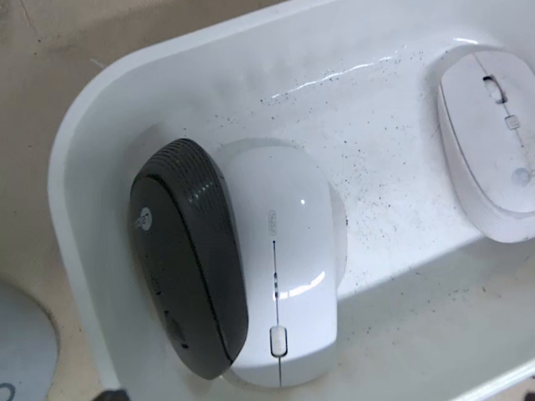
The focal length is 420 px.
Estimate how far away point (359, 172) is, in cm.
22.7
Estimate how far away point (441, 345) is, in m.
0.22
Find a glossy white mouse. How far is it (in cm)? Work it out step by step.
Location: (502, 133)
Edge pixels: (473, 53), (533, 237)
Size in pixels = √((533 - 473)² + (237 - 53)²) = 194 px
Physical size ≈ 9.7 cm
Depth = focal length · physical size / size in pixels = 420 · 9.7 / 194 = 21.0 cm
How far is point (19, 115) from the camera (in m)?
0.21
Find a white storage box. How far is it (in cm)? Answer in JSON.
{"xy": [460, 312], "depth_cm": 22.8}
